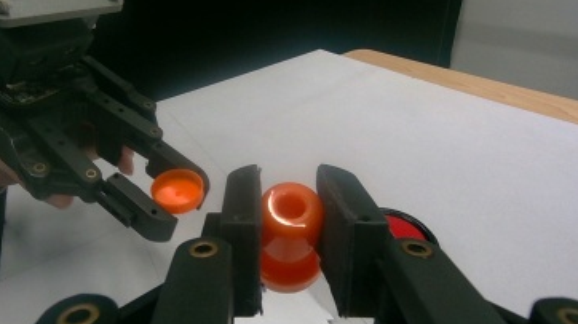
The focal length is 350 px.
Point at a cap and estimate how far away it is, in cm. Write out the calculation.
Position in the image: (178, 190)
Edge pixels: (152, 196), (204, 186)
Size in the image = √((204 - 152)² + (196 - 186)²) = 53 px
Actual size ≈ 2.6 cm
Distance = focal length × actual size / size in the image = 350 × 2.6 / 53 = 17.2 cm
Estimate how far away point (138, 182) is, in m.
0.344
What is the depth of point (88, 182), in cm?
16.3
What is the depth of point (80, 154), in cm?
17.2
